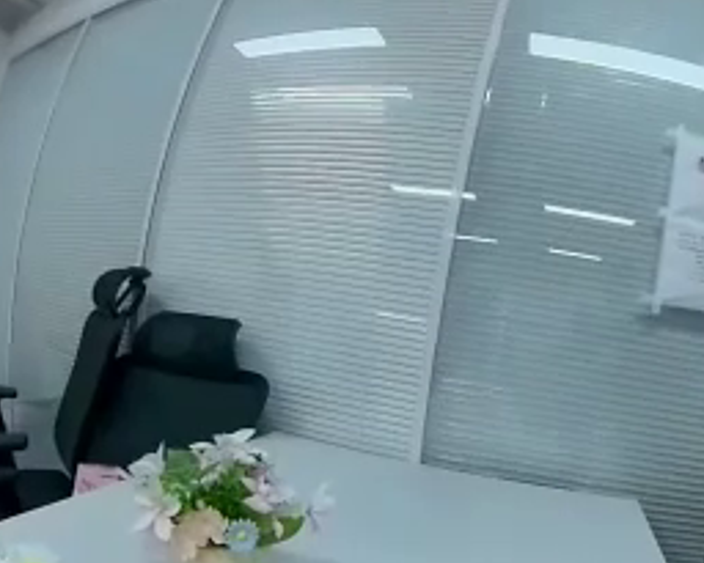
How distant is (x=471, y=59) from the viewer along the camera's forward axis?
1.144m

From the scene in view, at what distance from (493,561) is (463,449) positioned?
457 millimetres

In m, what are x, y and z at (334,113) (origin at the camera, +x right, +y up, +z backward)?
(-0.072, 0.490, -1.301)

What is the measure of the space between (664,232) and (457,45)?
79.7cm

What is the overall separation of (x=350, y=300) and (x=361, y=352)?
142mm

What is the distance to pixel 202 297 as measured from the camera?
140.8 cm

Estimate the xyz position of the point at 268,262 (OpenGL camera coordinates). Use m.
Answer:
(-0.240, 0.056, -1.307)

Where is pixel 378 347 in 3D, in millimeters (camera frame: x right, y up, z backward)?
(63, -169, -1107)

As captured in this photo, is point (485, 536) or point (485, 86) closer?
point (485, 536)

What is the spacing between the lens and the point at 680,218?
2.653 feet

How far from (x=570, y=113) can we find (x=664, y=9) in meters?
0.484

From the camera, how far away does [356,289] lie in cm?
116.2

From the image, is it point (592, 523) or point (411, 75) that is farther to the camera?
point (411, 75)

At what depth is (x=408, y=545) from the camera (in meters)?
0.589

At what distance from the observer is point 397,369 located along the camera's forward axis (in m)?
1.073

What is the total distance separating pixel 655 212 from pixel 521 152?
0.385m

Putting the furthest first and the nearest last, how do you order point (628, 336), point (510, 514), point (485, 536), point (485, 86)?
1. point (485, 86)
2. point (628, 336)
3. point (510, 514)
4. point (485, 536)

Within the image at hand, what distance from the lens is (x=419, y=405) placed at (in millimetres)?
1032

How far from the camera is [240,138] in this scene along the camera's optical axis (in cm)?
145.0

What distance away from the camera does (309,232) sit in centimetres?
125.9

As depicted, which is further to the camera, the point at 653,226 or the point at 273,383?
the point at 273,383

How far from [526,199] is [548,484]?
2.433 feet

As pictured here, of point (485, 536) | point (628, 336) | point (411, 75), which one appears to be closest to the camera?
point (485, 536)
